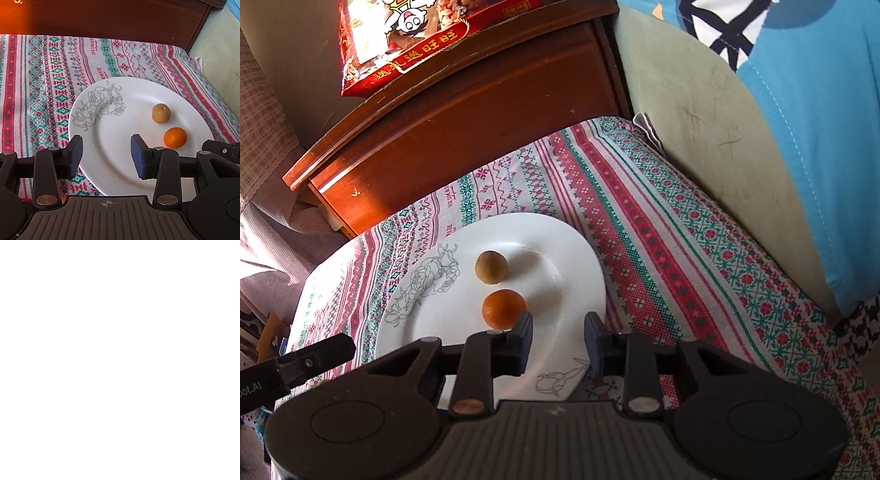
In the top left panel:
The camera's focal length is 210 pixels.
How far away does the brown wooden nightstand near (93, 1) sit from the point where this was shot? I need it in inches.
12.8 in
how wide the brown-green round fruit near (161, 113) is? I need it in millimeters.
27 mm
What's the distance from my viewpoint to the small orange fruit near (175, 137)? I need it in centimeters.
24.0 cm
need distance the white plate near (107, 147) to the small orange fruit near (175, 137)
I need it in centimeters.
8.5 cm
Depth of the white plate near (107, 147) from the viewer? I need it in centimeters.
22.8 cm
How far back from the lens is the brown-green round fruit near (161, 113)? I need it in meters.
0.272 m
